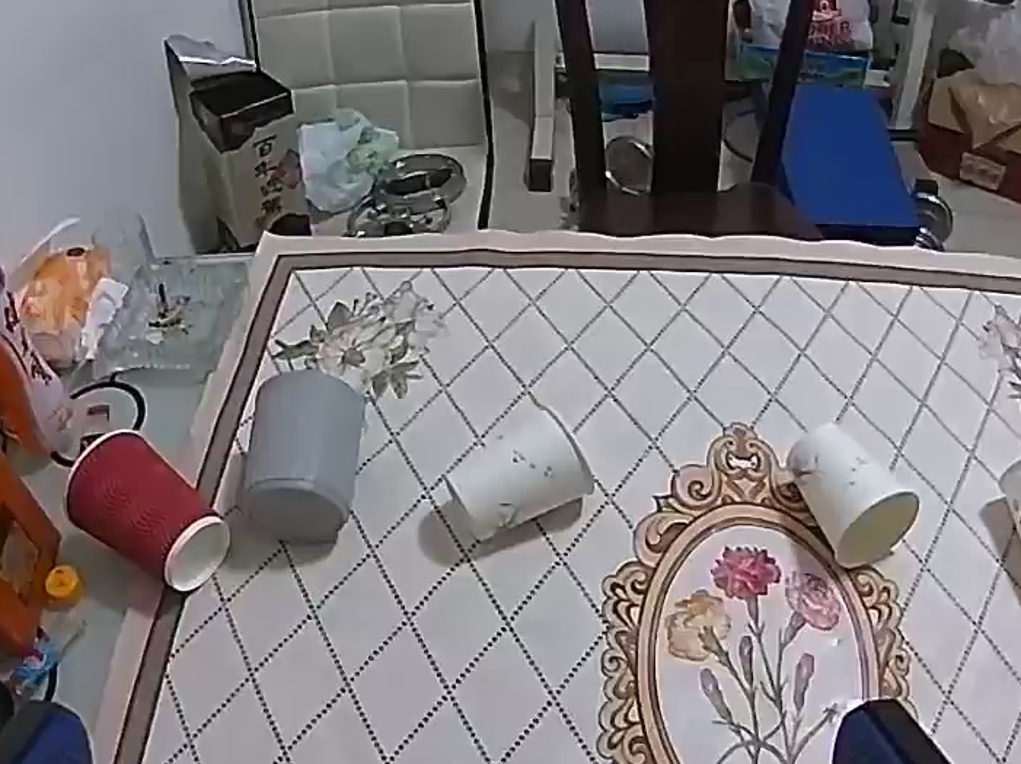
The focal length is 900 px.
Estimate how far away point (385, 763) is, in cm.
54.6
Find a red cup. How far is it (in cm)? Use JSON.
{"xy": [125, 496], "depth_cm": 61.0}
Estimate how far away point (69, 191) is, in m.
0.960
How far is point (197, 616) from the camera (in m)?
0.626
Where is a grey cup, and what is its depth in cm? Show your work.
Location: (303, 418)
Endpoints: (290, 540), (315, 370)
Span in pixels = sqrt((315 - 290)**2 + (540 - 370)**2) = 172 px
Actual span ~ 12.6 cm
Depth = focal length * actual span / span in pixels = 900 * 12.6 / 172 = 65.9 cm
